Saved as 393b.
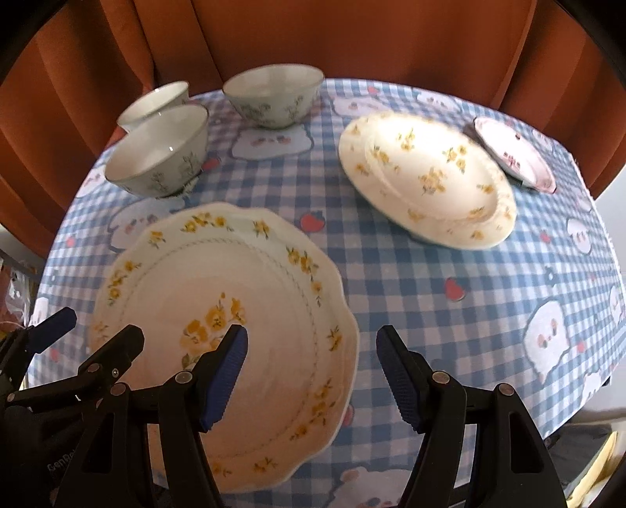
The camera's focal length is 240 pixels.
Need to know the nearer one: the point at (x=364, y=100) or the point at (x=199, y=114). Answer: point at (x=199, y=114)
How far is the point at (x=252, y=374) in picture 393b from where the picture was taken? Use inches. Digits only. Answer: 6.1
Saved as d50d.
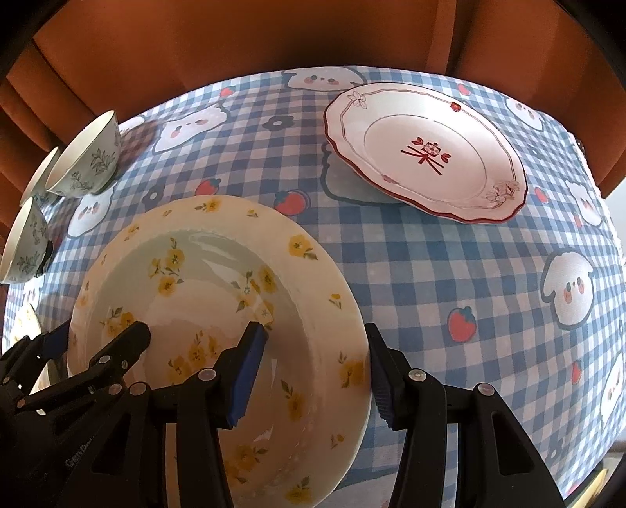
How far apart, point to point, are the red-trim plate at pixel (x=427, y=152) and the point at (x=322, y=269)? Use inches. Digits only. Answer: 5.9
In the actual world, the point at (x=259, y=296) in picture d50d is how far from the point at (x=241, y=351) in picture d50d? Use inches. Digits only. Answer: 1.6
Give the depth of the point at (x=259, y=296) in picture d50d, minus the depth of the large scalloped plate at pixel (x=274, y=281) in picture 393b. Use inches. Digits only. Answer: -1.9
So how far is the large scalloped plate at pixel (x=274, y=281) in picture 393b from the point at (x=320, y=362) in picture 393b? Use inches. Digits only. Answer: 2.6
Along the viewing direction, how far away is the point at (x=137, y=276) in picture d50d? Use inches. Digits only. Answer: 5.3
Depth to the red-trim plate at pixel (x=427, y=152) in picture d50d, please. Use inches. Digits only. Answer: 6.8
